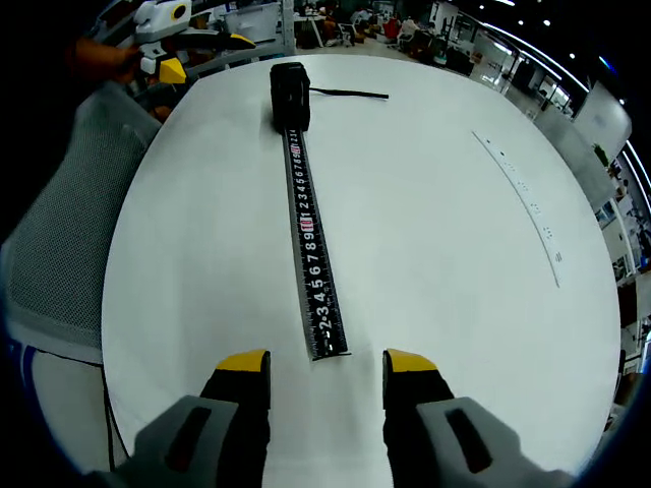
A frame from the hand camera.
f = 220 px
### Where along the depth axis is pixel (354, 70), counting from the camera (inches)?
14.5

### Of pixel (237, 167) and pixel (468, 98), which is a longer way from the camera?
pixel (468, 98)

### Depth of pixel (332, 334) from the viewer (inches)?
5.6

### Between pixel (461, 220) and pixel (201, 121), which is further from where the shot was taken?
pixel (201, 121)

